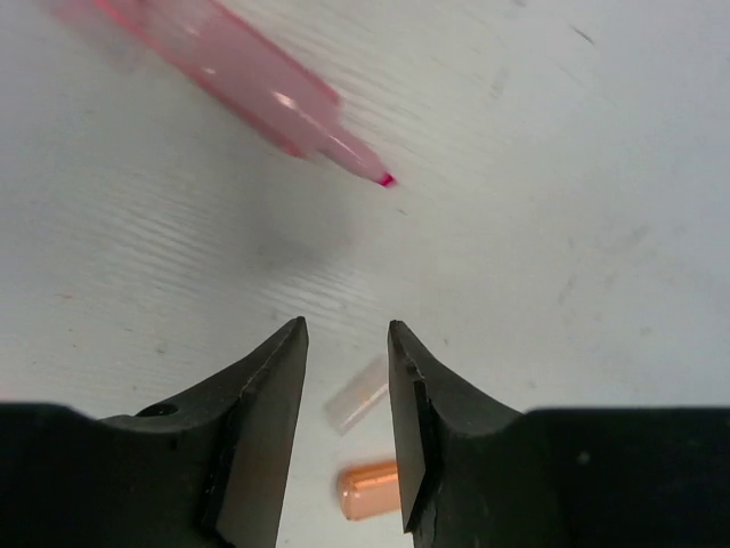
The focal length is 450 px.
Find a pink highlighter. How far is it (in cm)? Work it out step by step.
Pixel: (199, 34)
Endpoints: (230, 106), (276, 47)
Size in pixels = √((276 - 230)² + (106 - 47)²) = 75 px
True size ≈ 2.4 cm
Depth = focal length · true size / size in pixels = 450 · 2.4 / 75 = 14.4 cm
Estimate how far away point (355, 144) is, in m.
0.162
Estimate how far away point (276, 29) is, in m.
0.148
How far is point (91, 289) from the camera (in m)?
0.167
